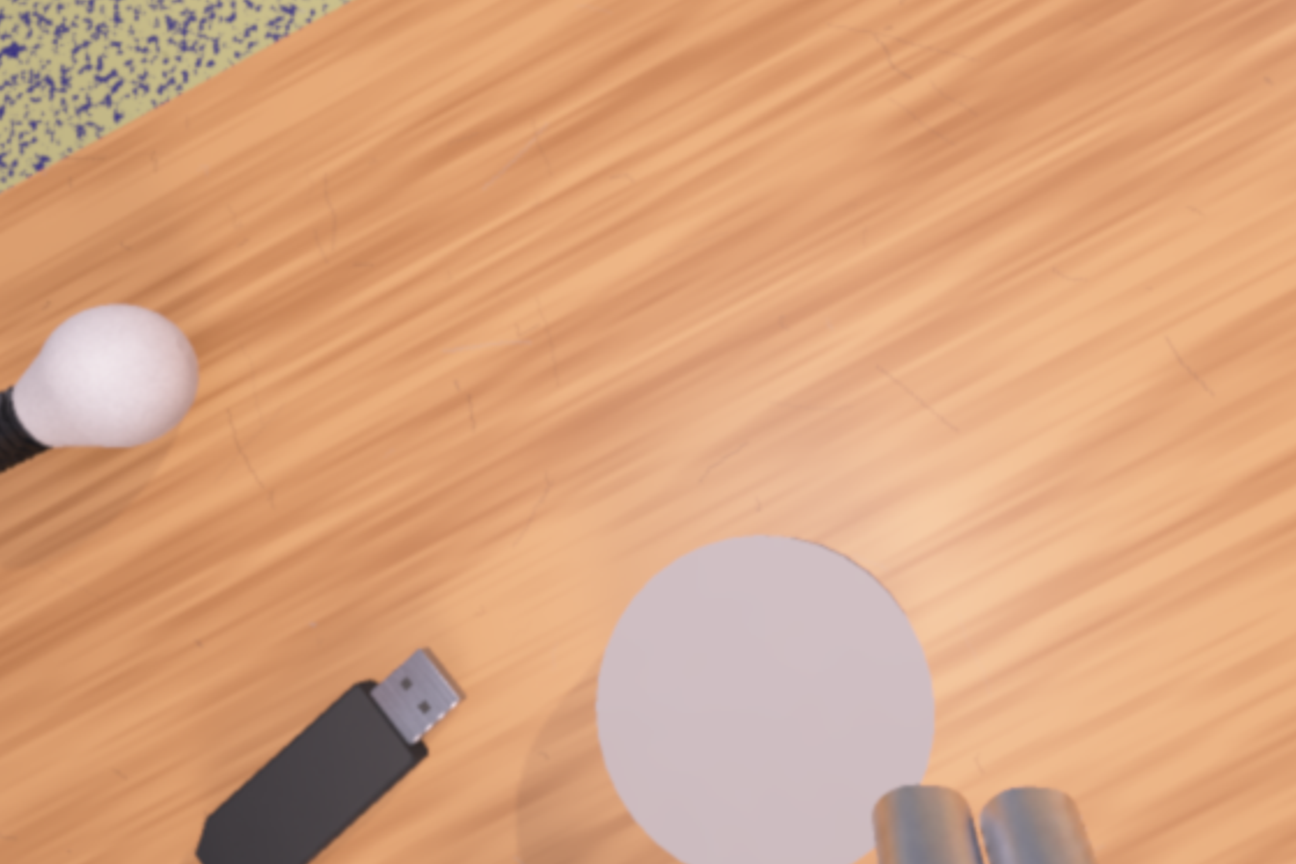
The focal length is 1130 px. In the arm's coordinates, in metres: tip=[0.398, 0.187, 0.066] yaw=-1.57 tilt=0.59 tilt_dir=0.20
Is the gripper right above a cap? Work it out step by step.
Cap: at (763, 709)
Where the gripper would land: (934, 709)
Error right in the image ≈ -0.028 m
Error up in the image ≈ 0.002 m
Image right, in the arm's axes = (cos(yaw), sin(yaw)) = (cos(-1.57), sin(-1.57)) = (0.001, -1.000)
Image up, in the arm's axes = (-sin(yaw), cos(yaw)) = (1.000, 0.001)
Move = error right × image right + error up × image up = -0.028 × (0.001, -1.000) + 0.002 × (1.000, 0.001) = (0.002, 0.028) m
Goal = tip + move = (0.398, 0.187) + (0.002, 0.028) = (0.400, 0.215) m
Distance to move = √(0.002² + 0.028²) = 0.028 m
Lined up (within 0.02 m)? 0.028 ≥ 0.02, so no
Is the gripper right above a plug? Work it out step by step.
Plug: at (325, 779)
Where the gripper would land: (934, 709)
Error right in the image ≈ -0.106 m
Error up in the image ≈ -0.015 m
Image right, in the arm's axes = (cos(yaw), sin(yaw)) = (cos(-1.57), sin(-1.57)) = (0.001, -1.000)
Image up, in the arm's axes = (-sin(yaw), cos(yaw)) = (1.000, 0.001)
Move = error right × image right + error up × image up = -0.106 × (0.001, -1.000) + (-0.015) × (1.000, 0.001) = (-0.015, 0.106) m
Goal = tip + move = (0.398, 0.187) + (-0.015, 0.106) = (0.383, 0.293) m
Distance to move = √((-0.015)² + 0.106²) = 0.107 m
Lined up (within 0.02 m)? 0.107 ≥ 0.02, so no
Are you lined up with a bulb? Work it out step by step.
Bulb: at (96, 387)
Where the gripper would land: (934, 709)
Error right in the image ≈ -0.145 m
Error up in the image ≈ 0.052 m
Image right, in the arm's axes = (cos(yaw), sin(yaw)) = (cos(-1.57), sin(-1.57)) = (0.001, -1.000)
Image up, in the arm's axes = (-sin(yaw), cos(yaw)) = (1.000, 0.001)
Move = error right × image right + error up × image up = -0.145 × (0.001, -1.000) + 0.052 × (1.000, 0.001) = (0.052, 0.145) m
Goal = tip + move = (0.398, 0.187) + (0.052, 0.145) = (0.450, 0.332) m
Distance to move = √(0.052² + 0.145²) = 0.154 m
Lined up (within 0.02 m)? 0.154 ≥ 0.02, so no
